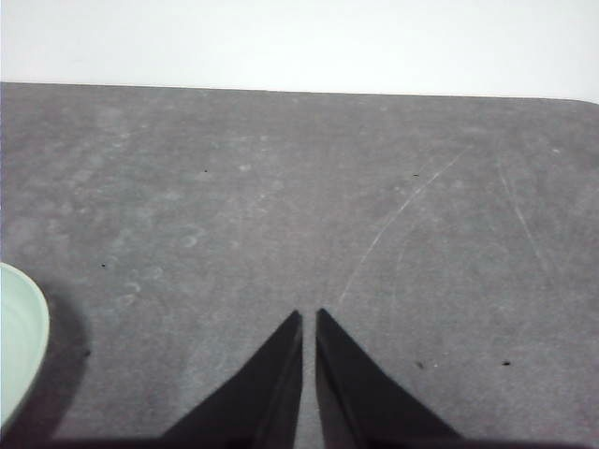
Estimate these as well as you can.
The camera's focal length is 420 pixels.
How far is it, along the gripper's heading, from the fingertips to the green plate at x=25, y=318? 10.7 centimeters.
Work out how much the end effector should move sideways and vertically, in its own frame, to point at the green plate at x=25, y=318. Left 16.5 centimeters; down 6.9 centimeters.
